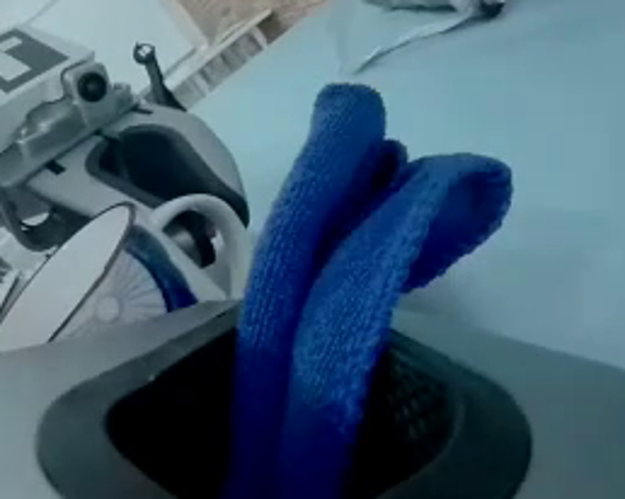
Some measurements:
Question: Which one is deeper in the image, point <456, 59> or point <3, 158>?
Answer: point <456, 59>

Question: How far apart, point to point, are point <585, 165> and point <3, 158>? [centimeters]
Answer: 27.9

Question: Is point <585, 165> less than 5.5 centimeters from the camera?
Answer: no

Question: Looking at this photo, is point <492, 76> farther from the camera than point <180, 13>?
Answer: no

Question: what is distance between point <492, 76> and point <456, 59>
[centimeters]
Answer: 4.7

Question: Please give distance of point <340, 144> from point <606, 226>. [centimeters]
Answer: 10.5

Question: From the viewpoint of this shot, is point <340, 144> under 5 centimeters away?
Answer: no

